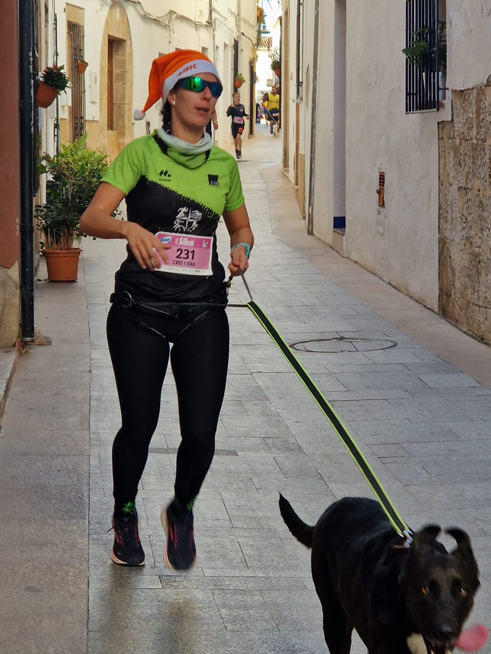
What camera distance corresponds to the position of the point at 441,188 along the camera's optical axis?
32.3 feet

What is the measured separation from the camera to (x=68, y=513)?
473 cm

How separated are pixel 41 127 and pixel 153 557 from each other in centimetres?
1038

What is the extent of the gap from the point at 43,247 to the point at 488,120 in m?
5.40

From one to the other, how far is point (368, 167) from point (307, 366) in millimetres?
5614

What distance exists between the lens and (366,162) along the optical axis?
13069 mm

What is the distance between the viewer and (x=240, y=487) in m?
5.11

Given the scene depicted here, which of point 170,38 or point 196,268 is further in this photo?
point 170,38

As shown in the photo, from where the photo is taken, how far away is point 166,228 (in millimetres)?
3861

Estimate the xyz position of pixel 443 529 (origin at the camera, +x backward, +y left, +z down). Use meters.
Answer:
(-2.93, -0.50, 0.51)

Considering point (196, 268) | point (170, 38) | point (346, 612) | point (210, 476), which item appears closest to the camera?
point (346, 612)

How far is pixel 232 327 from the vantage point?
30.7 feet

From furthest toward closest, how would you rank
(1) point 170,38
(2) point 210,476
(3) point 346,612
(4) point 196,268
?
(1) point 170,38 > (2) point 210,476 > (4) point 196,268 > (3) point 346,612

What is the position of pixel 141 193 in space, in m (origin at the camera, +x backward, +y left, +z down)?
(-3.86, 0.34, -0.44)

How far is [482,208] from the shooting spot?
875 cm

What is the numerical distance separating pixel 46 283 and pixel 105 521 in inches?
284

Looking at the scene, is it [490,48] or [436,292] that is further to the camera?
[436,292]

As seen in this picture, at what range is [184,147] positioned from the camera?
12.7 ft

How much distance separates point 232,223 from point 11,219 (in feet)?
13.9

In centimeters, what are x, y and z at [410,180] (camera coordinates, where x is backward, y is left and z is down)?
(-1095, -156, -138)

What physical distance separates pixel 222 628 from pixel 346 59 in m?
11.9

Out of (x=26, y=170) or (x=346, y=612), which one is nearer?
(x=346, y=612)

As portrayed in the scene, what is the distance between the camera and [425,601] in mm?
2430
